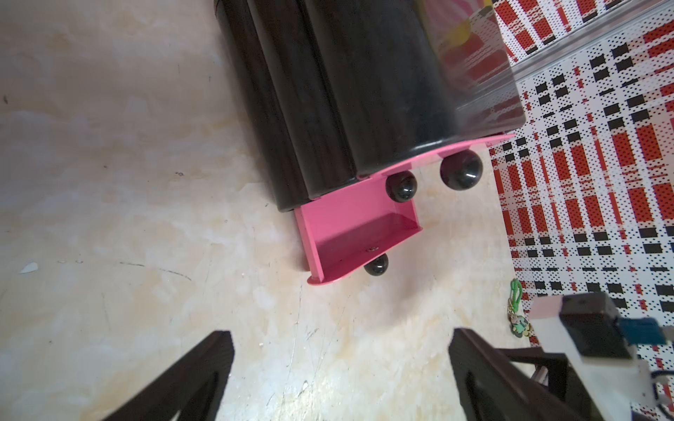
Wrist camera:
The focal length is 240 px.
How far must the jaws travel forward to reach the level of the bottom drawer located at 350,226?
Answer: 179 millimeters.
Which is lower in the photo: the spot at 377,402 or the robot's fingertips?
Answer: The spot at 377,402.
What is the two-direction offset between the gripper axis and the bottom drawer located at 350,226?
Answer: Right by 14 millimeters, down by 57 millimeters.
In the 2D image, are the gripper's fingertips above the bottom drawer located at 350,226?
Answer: No.
